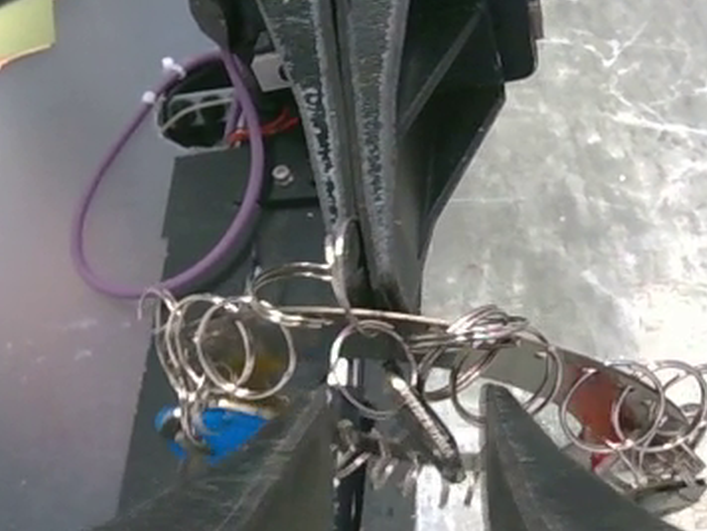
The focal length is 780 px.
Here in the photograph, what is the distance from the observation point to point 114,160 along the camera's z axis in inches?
21.54

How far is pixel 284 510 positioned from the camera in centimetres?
8.7

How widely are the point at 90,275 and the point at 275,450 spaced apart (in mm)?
412

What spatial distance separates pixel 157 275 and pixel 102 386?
7.4cm

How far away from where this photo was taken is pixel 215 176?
1.686ft

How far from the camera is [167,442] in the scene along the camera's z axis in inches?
16.30

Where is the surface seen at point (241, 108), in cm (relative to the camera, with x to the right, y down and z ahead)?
(-7.3, -10.3, 52.9)

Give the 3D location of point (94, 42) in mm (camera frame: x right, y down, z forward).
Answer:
(-195, -168, 622)

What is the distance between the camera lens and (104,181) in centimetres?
53.8

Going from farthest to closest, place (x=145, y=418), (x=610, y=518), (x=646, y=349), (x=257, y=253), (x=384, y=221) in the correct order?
(x=257, y=253) → (x=145, y=418) → (x=646, y=349) → (x=384, y=221) → (x=610, y=518)

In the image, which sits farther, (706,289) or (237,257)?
(237,257)

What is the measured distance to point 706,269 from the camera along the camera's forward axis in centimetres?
40.2

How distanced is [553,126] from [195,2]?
22.0cm

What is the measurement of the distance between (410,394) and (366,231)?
33 mm

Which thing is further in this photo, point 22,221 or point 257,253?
point 22,221

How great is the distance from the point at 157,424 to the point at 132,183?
0.184 metres

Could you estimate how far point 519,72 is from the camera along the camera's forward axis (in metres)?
0.202

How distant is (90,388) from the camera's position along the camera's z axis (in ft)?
1.485

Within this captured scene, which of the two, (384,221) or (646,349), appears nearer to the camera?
(384,221)

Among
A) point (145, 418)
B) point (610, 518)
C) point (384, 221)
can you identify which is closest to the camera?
point (610, 518)

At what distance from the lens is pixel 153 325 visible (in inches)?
18.25

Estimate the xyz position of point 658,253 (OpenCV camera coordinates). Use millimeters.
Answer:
(167, -7, 414)

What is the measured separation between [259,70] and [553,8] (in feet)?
0.679
